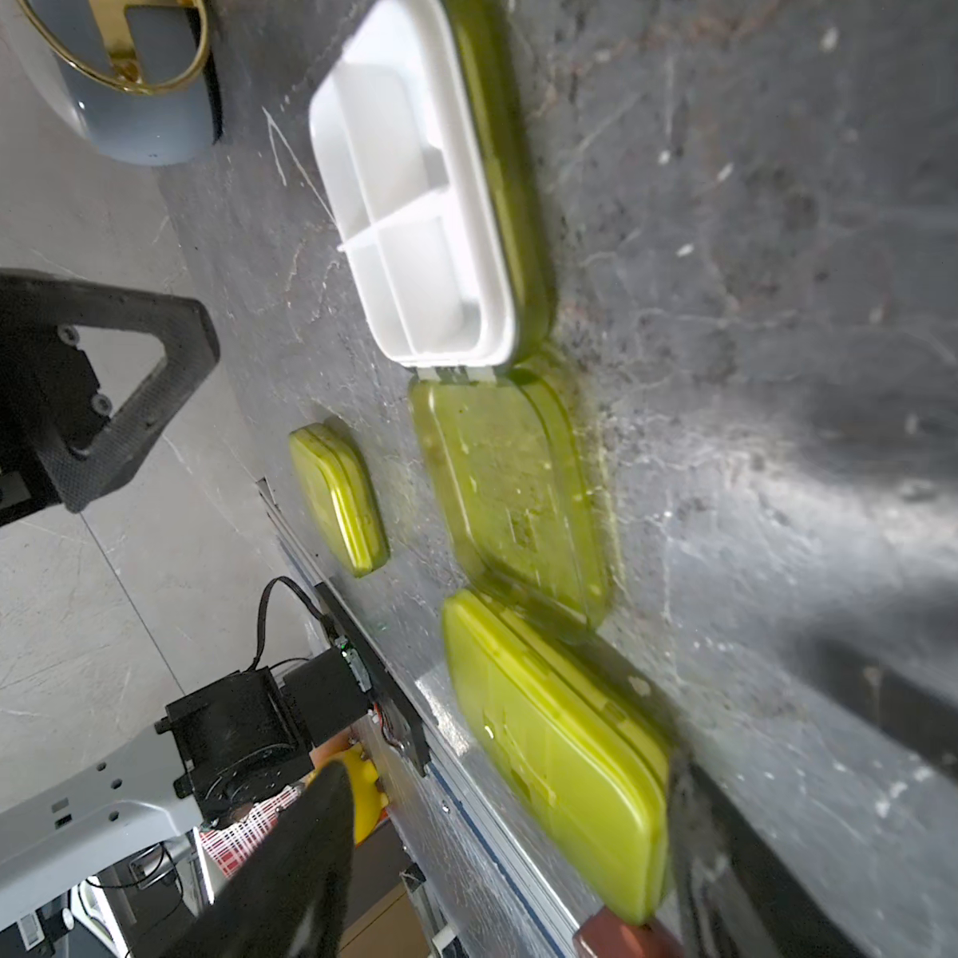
In the plane perpendicular to the gripper's axis, the tool must move to align with the grey round clock at (136, 84) by 14.9 cm to the left and 12.3 cm up.
The grey round clock at (136, 84) lies ahead of the gripper tips, along the gripper axis, by 18.5 cm.
